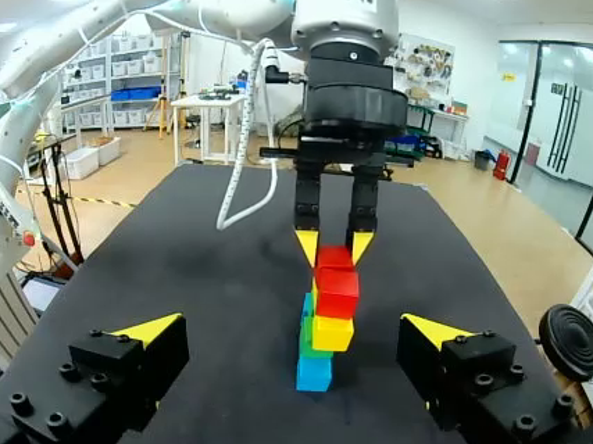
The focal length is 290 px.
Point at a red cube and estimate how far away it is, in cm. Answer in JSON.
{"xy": [336, 285], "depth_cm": 22.7}
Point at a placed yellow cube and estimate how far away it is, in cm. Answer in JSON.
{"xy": [332, 333], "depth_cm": 22.5}
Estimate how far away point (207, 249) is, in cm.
43.8
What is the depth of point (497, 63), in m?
3.637
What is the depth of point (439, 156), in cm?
422.9
